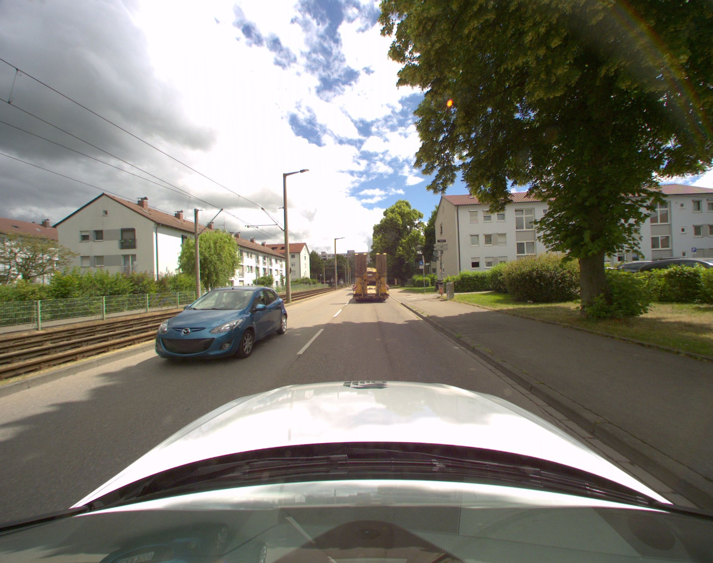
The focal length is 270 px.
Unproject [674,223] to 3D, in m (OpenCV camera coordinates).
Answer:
(33.59, -6.03, 28.63)

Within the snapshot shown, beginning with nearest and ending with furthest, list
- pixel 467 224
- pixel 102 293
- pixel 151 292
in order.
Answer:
pixel 102 293 → pixel 151 292 → pixel 467 224

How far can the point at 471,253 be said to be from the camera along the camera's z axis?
96.8ft

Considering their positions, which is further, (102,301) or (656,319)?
(102,301)

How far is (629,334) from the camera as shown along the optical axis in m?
5.43

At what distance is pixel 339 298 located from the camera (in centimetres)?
2483

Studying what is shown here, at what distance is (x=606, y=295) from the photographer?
7001mm

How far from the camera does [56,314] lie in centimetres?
1283

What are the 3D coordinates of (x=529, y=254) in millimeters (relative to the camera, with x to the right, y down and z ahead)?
(8636, -1303, 13703)

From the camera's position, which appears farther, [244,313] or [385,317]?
[385,317]

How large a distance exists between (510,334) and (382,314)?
6.36 metres

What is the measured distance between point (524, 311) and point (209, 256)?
29.9 m

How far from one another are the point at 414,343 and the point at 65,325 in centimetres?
1462

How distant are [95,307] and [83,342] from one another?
30.5 ft

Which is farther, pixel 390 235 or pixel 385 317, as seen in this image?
pixel 390 235

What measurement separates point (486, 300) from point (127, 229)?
35764 mm

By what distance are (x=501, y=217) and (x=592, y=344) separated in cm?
2816

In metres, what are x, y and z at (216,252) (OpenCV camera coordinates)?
(-16.27, -3.02, 29.86)

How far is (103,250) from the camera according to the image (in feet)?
95.2

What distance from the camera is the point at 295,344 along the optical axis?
6.57 m

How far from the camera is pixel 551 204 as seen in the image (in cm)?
799

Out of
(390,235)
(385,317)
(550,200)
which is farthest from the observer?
(390,235)

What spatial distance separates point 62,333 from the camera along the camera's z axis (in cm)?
1000
